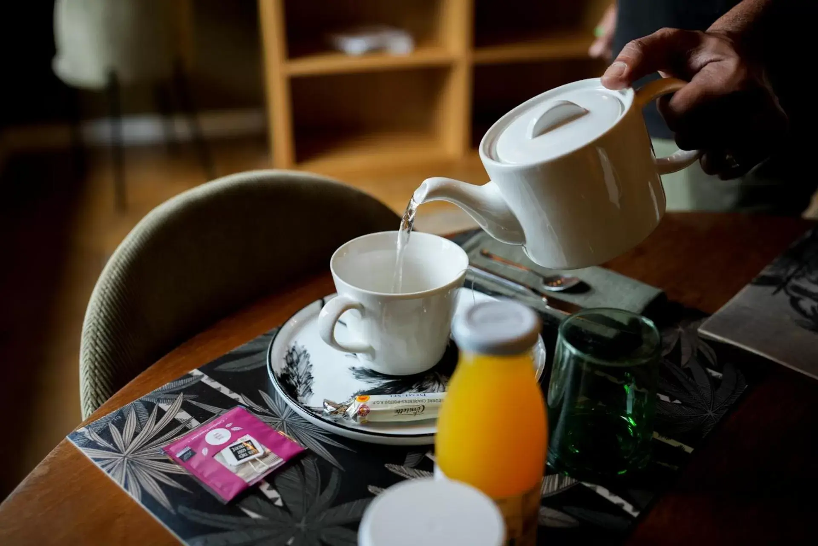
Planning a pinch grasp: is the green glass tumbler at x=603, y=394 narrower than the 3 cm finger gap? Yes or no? No.
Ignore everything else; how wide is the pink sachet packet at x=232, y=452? 5.2 cm.
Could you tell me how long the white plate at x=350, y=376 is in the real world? 18.5 cm.
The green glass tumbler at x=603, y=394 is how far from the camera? 65.4 cm.
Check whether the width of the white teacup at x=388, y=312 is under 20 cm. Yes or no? Yes.
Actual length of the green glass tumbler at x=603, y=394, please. 10.3 cm.
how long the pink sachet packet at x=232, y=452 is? 8.1 cm.
